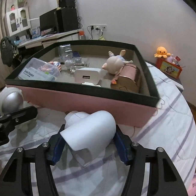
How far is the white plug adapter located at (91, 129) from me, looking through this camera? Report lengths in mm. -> 76 millimetres
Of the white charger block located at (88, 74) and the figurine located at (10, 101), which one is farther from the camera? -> The white charger block
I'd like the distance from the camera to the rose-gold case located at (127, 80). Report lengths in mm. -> 127 millimetres
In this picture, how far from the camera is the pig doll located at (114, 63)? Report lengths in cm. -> 17.9 centimetres
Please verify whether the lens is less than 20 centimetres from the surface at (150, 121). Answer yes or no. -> Yes
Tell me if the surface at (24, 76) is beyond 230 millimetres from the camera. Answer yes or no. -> No
